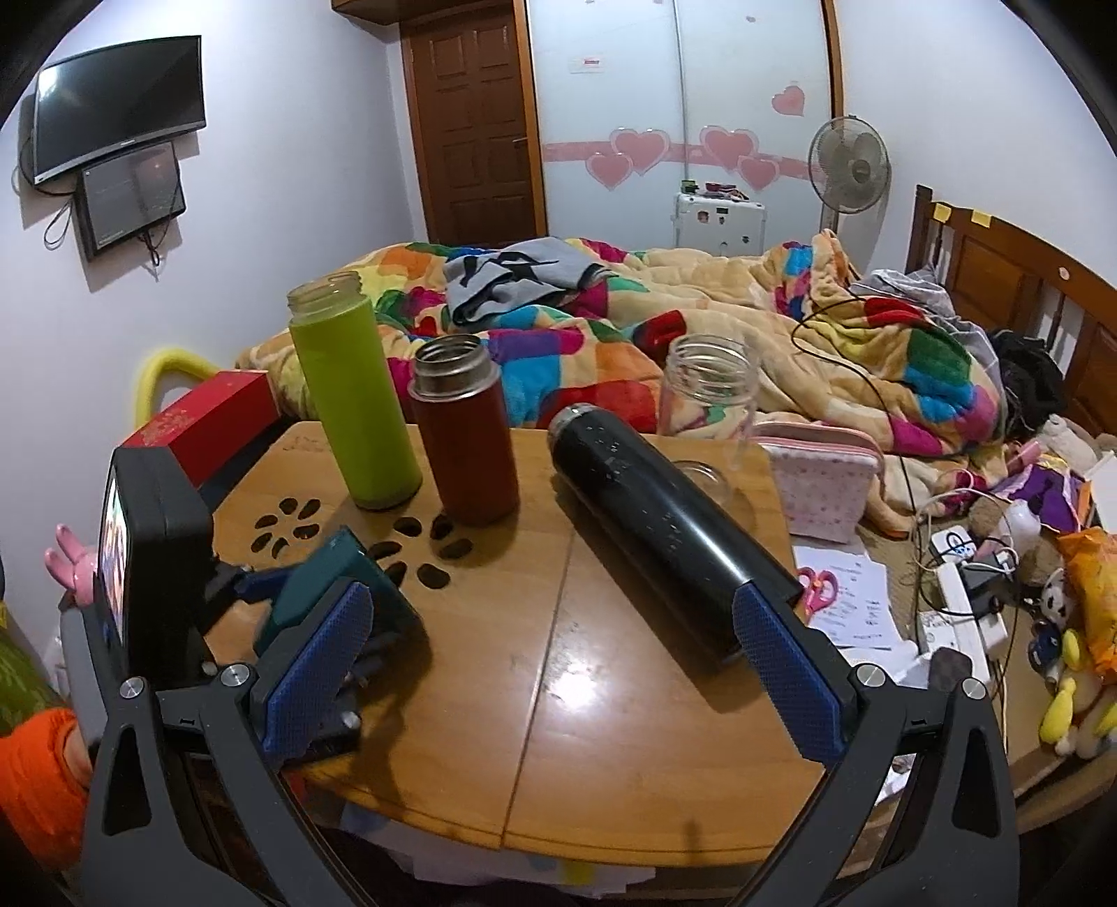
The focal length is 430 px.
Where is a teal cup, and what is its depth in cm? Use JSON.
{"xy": [314, 578], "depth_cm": 18.1}
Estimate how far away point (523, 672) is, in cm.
21.6
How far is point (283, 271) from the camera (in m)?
1.452
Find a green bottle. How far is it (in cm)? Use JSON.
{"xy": [352, 412], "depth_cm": 27.2}
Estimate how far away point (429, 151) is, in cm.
217.7
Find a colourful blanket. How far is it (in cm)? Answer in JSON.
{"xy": [594, 335], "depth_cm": 61.4}
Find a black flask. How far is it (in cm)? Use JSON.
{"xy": [664, 529], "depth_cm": 22.1}
